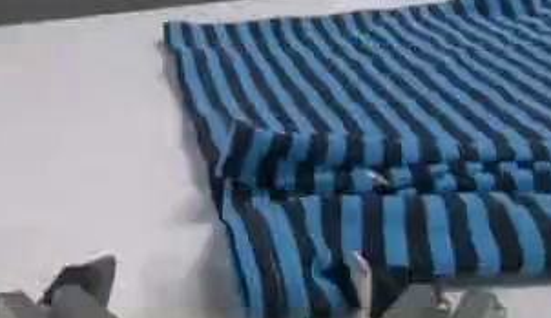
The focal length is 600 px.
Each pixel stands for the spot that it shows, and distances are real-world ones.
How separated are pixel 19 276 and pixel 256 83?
191 mm

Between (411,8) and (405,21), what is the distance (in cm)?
2.7

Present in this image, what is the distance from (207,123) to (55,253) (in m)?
0.11

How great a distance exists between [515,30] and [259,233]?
0.30 metres

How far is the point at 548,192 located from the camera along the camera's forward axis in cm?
28.3

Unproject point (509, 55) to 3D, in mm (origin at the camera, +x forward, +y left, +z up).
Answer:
(408, -150, 68)

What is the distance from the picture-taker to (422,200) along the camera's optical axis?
10.32 inches

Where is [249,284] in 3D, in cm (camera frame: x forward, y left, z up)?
(22.0, 1.0, -4.5)

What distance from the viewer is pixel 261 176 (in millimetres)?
285

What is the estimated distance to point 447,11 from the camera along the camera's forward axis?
1.558 feet

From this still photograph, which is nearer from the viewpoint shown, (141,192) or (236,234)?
(236,234)

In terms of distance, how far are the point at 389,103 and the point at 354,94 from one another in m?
0.02

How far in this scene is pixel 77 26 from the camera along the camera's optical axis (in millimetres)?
472

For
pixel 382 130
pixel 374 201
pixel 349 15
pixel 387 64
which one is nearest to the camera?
pixel 374 201

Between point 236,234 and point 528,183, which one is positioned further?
point 528,183

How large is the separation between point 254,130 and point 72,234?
95 mm

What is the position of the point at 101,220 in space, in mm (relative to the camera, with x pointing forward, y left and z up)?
(265, 79, -27)

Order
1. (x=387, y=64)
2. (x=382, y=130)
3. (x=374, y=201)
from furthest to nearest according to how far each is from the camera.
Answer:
(x=387, y=64)
(x=382, y=130)
(x=374, y=201)

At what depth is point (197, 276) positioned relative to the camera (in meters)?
0.24

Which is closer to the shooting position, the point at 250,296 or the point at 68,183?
the point at 250,296

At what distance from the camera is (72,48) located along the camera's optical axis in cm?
43.5

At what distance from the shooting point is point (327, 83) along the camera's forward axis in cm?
37.4

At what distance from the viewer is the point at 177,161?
12.05 inches
